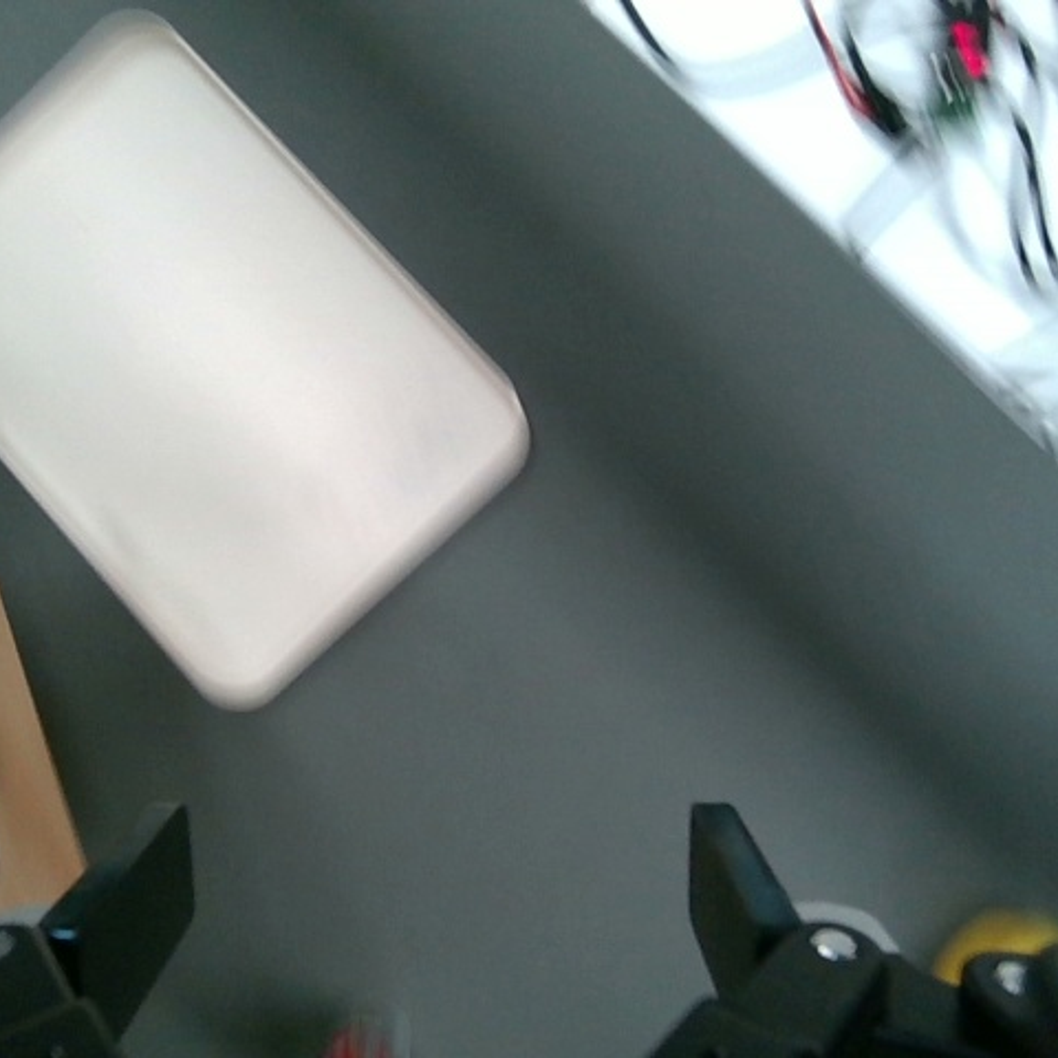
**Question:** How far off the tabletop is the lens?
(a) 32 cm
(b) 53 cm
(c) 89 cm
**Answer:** b

